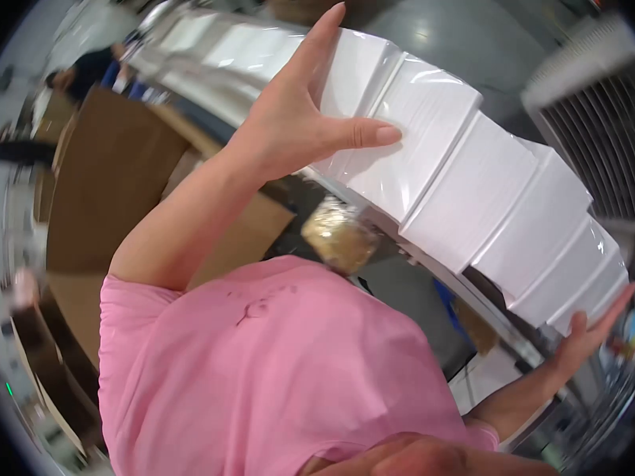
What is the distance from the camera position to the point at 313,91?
0.17 meters

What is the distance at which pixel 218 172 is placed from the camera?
0.505ft

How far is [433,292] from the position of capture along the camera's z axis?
43.47 inches

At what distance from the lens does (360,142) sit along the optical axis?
0.15 metres

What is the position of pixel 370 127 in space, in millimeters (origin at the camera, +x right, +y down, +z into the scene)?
(36, -75, 150)

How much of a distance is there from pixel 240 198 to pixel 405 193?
0.12 metres

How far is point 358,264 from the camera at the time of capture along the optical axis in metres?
0.47

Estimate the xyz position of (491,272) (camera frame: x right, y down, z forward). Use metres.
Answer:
(0.149, 0.030, 0.169)

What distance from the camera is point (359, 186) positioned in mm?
184

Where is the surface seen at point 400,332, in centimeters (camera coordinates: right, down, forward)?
(9.3, 10.7, 24.9)

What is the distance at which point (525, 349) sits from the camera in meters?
0.41

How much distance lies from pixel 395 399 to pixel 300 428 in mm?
96

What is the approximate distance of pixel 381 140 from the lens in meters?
0.15

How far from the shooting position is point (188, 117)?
46.9 centimetres
